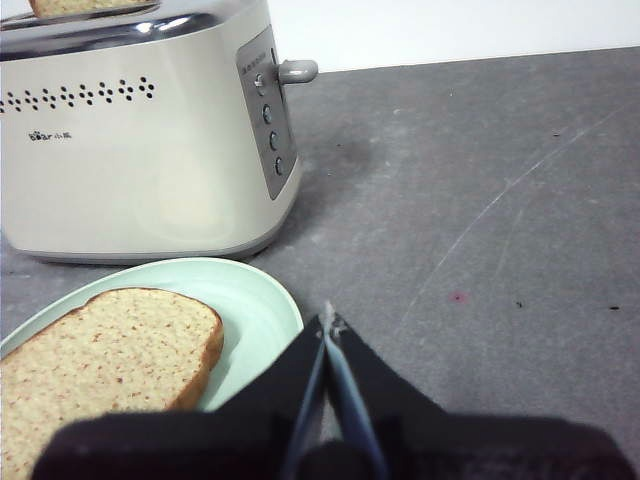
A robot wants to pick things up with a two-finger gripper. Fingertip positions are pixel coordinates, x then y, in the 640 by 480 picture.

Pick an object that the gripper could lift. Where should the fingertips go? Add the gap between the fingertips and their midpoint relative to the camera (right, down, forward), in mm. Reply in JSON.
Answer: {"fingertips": [[255, 322], [294, 279]], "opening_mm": 48, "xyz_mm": [-34, 40, 295]}

